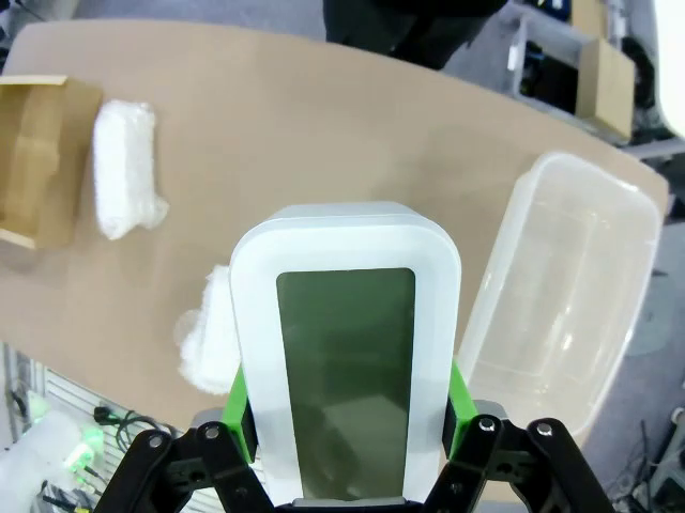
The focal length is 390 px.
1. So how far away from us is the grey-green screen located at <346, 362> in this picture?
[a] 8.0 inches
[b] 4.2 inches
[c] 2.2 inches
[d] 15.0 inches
[b]
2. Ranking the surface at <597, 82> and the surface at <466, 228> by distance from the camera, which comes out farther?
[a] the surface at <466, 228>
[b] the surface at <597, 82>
[b]
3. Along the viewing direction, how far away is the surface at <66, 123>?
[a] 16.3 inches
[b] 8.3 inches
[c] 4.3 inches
[a]
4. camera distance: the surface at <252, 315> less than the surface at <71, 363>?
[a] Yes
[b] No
[a]
